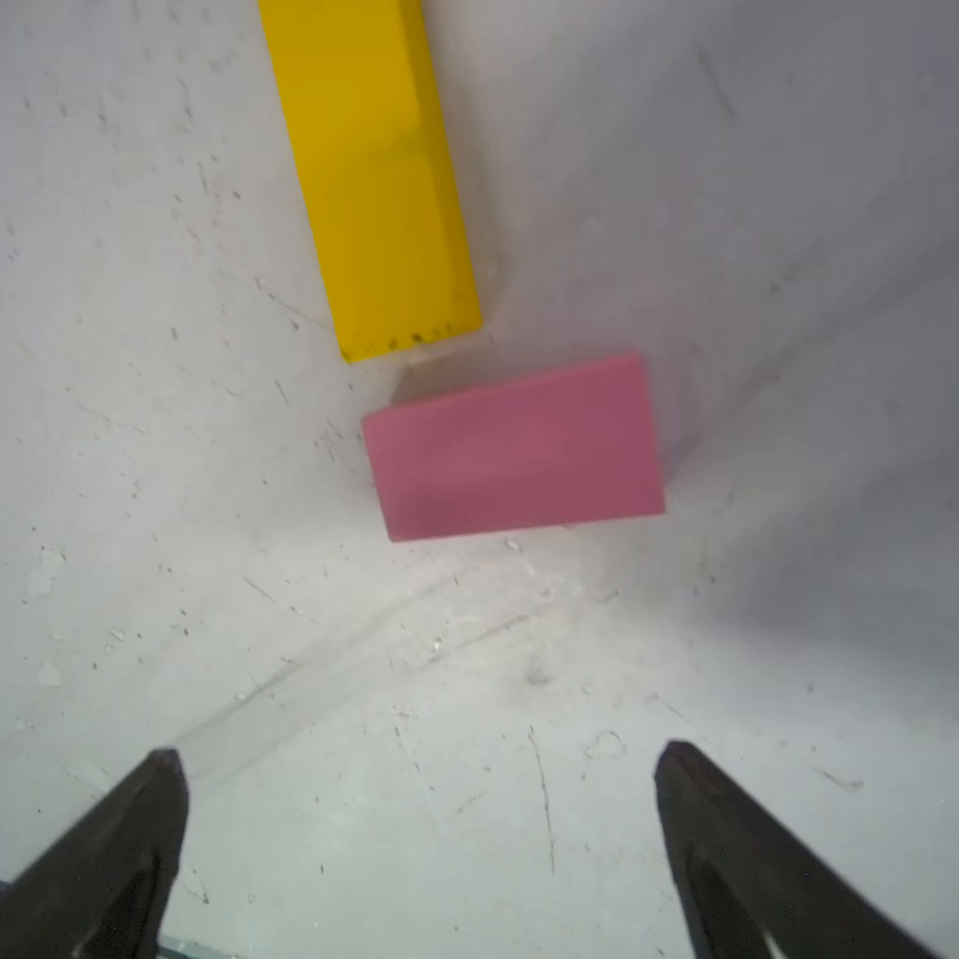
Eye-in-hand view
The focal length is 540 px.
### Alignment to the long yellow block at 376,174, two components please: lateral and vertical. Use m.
left: 0.009, then up: 0.089

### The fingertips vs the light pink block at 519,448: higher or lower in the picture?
lower

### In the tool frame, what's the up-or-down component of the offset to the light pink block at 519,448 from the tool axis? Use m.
up: 0.042

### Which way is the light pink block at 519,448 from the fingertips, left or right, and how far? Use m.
right: 0.020

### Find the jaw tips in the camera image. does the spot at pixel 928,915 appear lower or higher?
lower

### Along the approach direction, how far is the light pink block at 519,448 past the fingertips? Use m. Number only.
0.039

